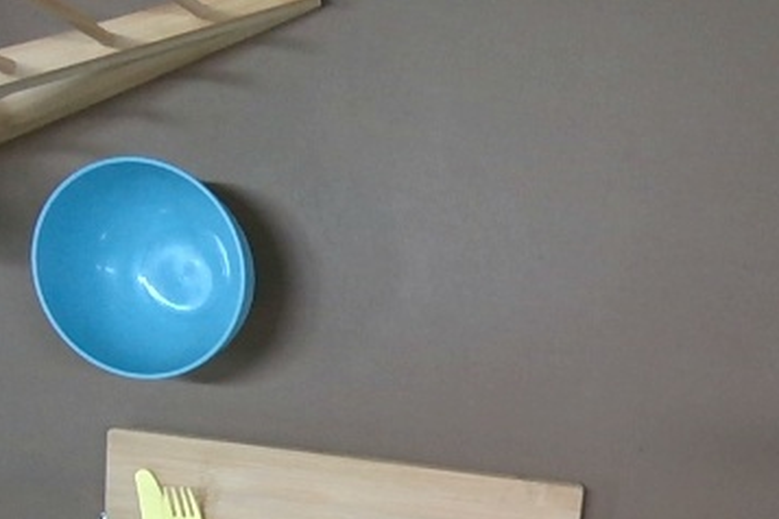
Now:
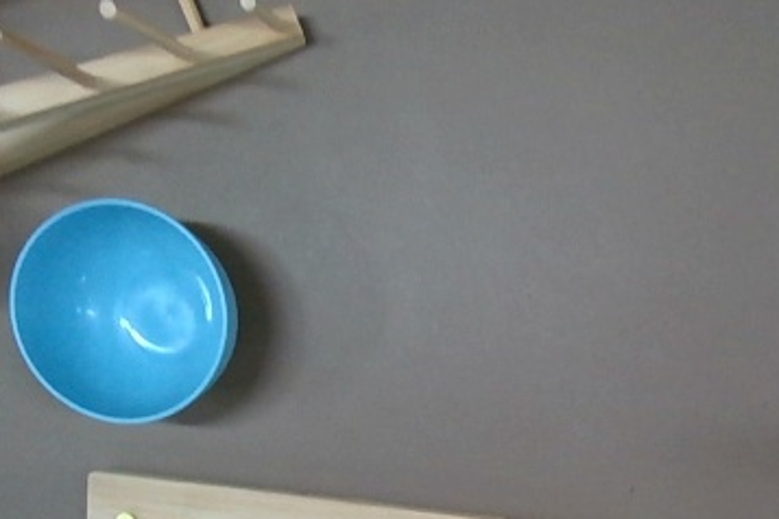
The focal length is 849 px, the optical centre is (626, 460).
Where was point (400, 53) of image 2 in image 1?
[415, 14]
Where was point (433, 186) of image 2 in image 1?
[447, 147]
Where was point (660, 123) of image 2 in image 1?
[671, 86]
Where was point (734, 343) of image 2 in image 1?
[742, 305]
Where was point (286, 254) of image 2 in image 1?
[302, 214]
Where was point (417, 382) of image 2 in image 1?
[431, 342]
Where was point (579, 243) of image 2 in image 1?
[591, 204]
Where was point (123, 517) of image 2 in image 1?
[141, 473]
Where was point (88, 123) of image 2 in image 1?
[107, 82]
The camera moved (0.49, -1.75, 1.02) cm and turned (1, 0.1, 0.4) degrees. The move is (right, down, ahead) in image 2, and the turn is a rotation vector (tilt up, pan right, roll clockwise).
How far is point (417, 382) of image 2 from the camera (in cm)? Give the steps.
Match in image 1: (431, 342)
Lens distortion: small
Without the rotation = (431, 342) rotated by (-1, -0.1, -0.4) degrees = (429, 358)
Parallax in y = 358 - 382 = -24 px
Pixels from centre = 358 - 460 = -102 px
Depth = (focal length * move down - pixels from centre * move ahead) / parallax = (849 * (-1.75) - (-102) * 1.02) / (-24) = (-1485.75 - (-104.04)) / (-24) = -1381.71 / (-24) = 57.6 cm
